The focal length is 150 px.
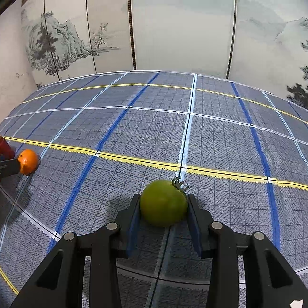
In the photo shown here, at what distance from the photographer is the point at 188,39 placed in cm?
51.7

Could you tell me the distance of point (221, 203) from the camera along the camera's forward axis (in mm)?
118

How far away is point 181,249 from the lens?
95 mm

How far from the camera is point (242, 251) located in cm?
5.6

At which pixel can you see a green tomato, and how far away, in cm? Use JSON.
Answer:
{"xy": [163, 202], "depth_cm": 9.4}

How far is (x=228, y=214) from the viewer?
0.361 ft

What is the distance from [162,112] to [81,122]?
0.462 feet

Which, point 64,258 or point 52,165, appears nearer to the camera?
point 64,258

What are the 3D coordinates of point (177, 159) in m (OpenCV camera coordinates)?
(0.025, 0.006, 0.157)

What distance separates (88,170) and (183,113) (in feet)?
0.524

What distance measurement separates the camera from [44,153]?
183mm

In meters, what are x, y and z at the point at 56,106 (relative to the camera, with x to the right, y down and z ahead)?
(-0.252, -0.124, 0.298)

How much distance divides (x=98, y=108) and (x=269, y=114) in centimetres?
34.4

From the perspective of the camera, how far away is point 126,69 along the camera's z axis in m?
0.760

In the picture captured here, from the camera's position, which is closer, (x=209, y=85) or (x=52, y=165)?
(x=52, y=165)

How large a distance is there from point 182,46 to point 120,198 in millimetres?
725

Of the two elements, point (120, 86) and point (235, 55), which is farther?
point (235, 55)

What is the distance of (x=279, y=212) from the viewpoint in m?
0.099
